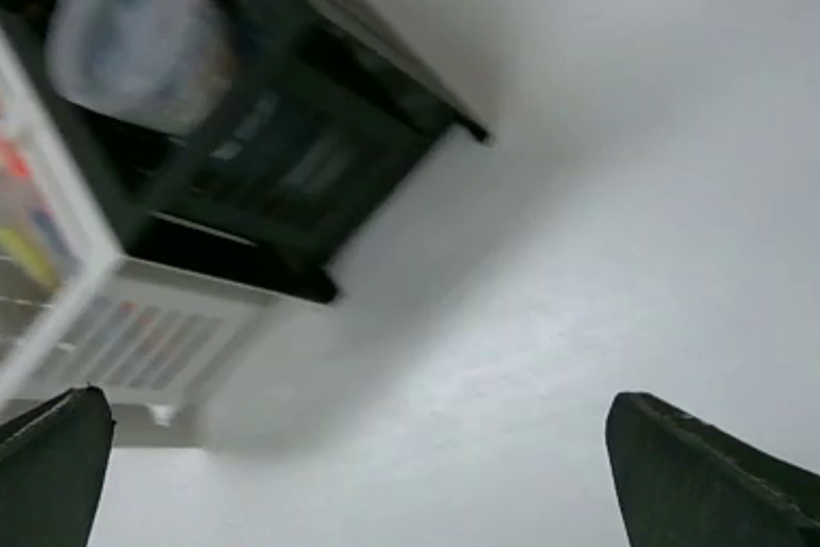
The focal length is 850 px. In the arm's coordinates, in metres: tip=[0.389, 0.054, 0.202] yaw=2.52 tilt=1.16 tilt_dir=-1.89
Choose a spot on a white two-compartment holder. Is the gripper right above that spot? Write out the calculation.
White two-compartment holder: at (153, 333)
Spot straight below the gripper: (670, 443)
Offset right in the image ≈ -0.170 m
Offset up in the image ≈ 0.045 m
Image right, in the arm's axes = (cos(yaw), sin(yaw)) = (cos(2.52), sin(2.52)) = (-0.813, 0.582)
Image up, in the arm's axes = (-sin(yaw), cos(yaw)) = (-0.582, -0.813)
Move = offset right * image right + offset up * image up = -0.170 * (-0.813, 0.582) + 0.045 * (-0.582, -0.813) = (0.112, -0.136) m
Target = tip + move = (0.389, 0.054) + (0.112, -0.136) = (0.501, -0.082) m
Distance to move = sqrt(0.112^2 + (-0.136)^2) = 0.176 m
Lined up (within 0.02 m)? 0.176 >= 0.02, so no
